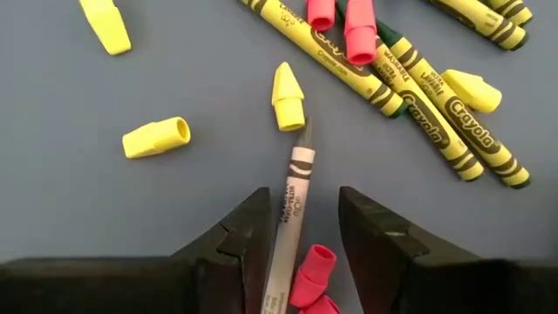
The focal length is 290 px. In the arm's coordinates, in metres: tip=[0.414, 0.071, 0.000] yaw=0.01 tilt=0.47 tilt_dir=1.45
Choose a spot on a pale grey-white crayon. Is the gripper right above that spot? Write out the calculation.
Pale grey-white crayon: pixel (295, 188)
Where the gripper would land: (307, 205)
Offset right in the picture ≈ -0.005 m
Offset up in the picture ≈ 0.007 m
Picture right, in the arm's axes = (cos(yaw), sin(yaw)) = (cos(0.01), sin(0.01)) = (1.000, 0.010)
Picture up, in the arm's axes = (-sin(yaw), cos(yaw)) = (-0.010, 1.000)
Move = offset right × picture right + offset up × picture up = -0.005 × (1.000, 0.010) + 0.007 × (-0.010, 1.000) = (-0.005, 0.007) m
Target = tip + move = (0.414, 0.071) + (-0.005, 0.007) = (0.409, 0.078) m
Length of the move = √((-0.005)² + 0.007²) = 0.009 m
Lined up (within 0.02 m)? 0.009 < 0.02, so yes
